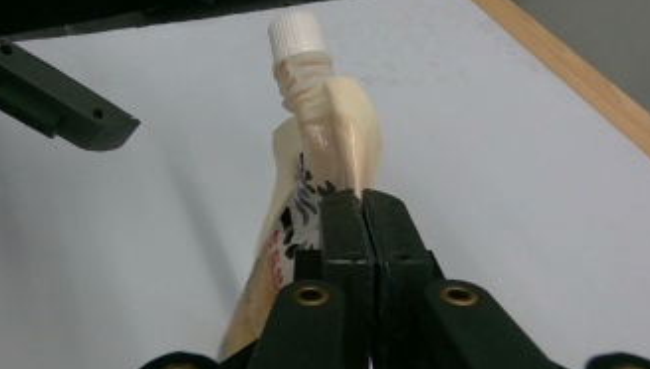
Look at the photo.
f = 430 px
**What is the distance between the camera and the spot at (x=129, y=322)? Reply in plain English.**
From where the picture was taken, the spot at (x=129, y=322) is about 21.9 cm away.

**What is the distance between the camera and the spot at (x=595, y=246)? Reply in plain English.**
From where the picture was taken, the spot at (x=595, y=246) is about 29.1 cm away.

**What is the distance between the camera and the spot at (x=135, y=102)? Reply in plain English.**
From where the picture was taken, the spot at (x=135, y=102) is about 31.8 cm away.

**What is the distance between the camera and the spot at (x=218, y=318)? Reply in plain English.**
From where the picture was taken, the spot at (x=218, y=318) is about 22.7 cm away.

**What is the distance between the camera and the spot at (x=553, y=22)? Reply in plain English.**
From where the picture was taken, the spot at (x=553, y=22) is about 140.3 cm away.

